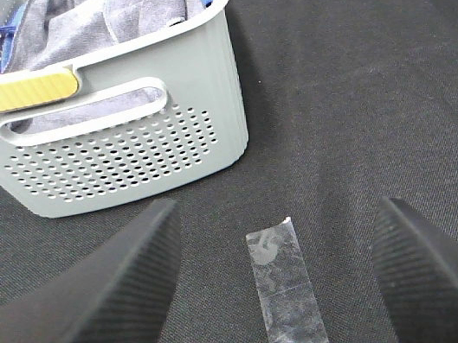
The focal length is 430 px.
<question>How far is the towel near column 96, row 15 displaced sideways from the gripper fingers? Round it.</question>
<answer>19 cm left</answer>
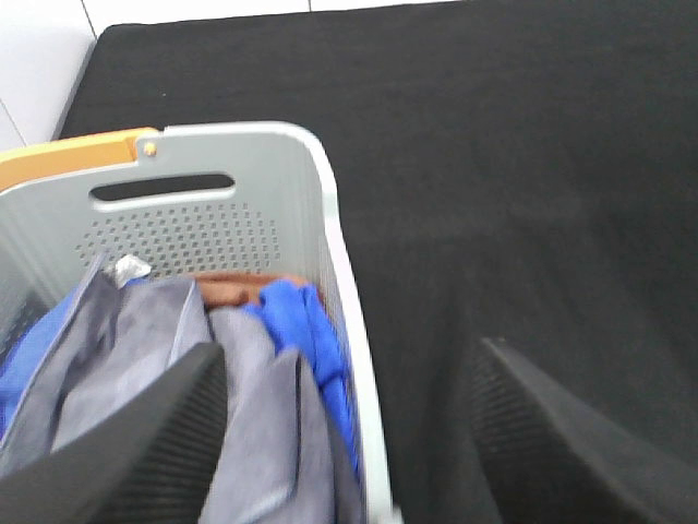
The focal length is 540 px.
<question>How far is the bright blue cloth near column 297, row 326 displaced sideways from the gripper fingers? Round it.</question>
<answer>3 cm left</answer>
